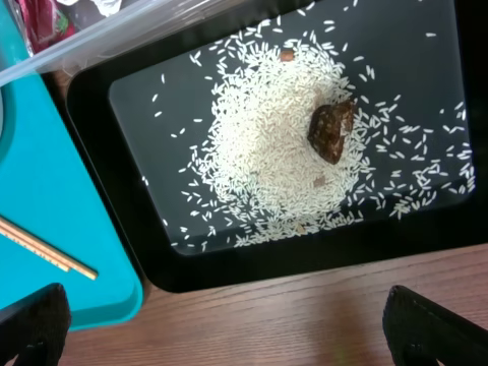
- How far off are the gripper fingertips from the black tray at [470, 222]?
- 22.5 centimeters.
